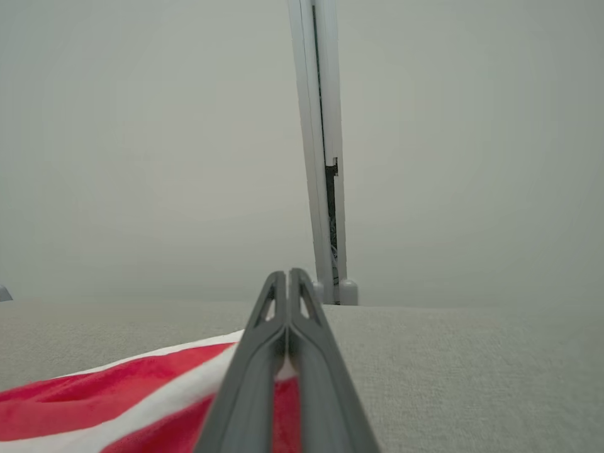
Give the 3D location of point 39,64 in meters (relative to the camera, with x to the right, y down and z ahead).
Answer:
(-0.510, -0.316, 0.561)

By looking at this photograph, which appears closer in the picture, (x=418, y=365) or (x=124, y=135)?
(x=418, y=365)

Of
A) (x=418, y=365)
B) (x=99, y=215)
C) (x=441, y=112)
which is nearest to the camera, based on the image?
(x=418, y=365)

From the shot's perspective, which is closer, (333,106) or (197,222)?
(333,106)

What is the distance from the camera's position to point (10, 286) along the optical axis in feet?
2.722

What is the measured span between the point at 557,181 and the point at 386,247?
0.280m

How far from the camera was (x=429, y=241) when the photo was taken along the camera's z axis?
0.581 m

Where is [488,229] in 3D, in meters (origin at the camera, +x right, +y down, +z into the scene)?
(0.316, 0.005, 0.552)

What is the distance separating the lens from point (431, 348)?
12.33 inches

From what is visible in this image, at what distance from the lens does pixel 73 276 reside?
766 millimetres

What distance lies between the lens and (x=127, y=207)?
25.85 inches

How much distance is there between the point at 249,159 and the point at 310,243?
0.200m

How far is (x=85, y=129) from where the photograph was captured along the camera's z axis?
0.600 meters

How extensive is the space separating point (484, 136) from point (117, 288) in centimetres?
84.0

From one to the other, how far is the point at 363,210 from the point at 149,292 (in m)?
0.544

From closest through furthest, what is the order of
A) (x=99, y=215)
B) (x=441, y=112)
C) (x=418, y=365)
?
1. (x=418, y=365)
2. (x=441, y=112)
3. (x=99, y=215)

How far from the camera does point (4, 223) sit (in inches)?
29.05

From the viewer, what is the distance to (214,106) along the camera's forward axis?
21.42 inches

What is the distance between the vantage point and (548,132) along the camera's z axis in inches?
18.87

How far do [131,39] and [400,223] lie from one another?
574 millimetres

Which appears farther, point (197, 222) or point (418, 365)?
point (197, 222)

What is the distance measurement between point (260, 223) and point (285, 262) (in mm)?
97

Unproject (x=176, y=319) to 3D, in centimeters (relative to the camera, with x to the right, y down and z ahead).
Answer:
(-16.0, 11.9, 38.8)
